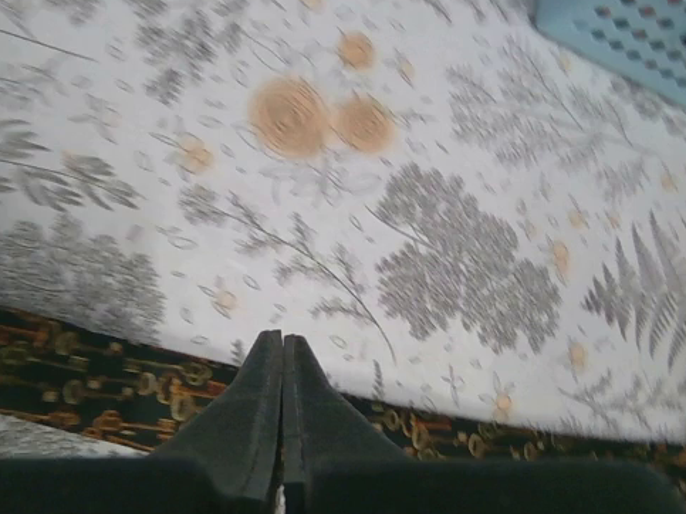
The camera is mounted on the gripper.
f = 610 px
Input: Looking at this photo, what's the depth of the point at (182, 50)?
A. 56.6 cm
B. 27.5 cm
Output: B. 27.5 cm
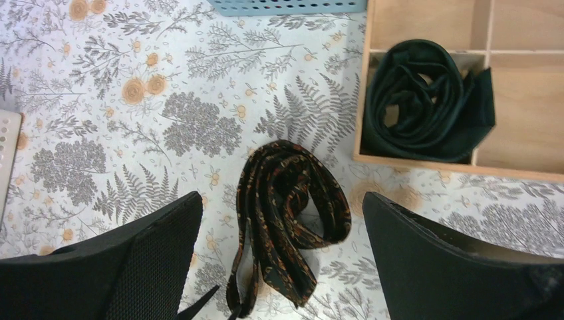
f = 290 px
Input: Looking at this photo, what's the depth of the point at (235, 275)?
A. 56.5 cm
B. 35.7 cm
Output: B. 35.7 cm
